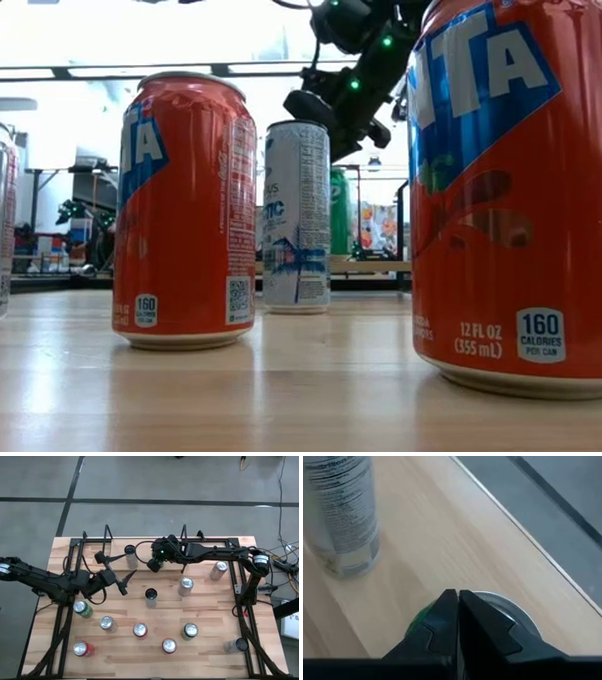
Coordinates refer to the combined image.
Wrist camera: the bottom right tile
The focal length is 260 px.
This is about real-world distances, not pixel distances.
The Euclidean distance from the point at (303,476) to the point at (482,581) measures 0.175 metres.
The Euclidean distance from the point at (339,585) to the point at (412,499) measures 0.116 metres.
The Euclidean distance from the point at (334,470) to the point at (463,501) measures 0.185 metres.
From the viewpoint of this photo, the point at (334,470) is 0.116 metres away.
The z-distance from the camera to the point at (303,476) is 0.113 metres.
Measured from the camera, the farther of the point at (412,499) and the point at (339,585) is the point at (412,499).
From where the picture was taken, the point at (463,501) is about 0.287 metres away.
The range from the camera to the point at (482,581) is 0.251 metres.
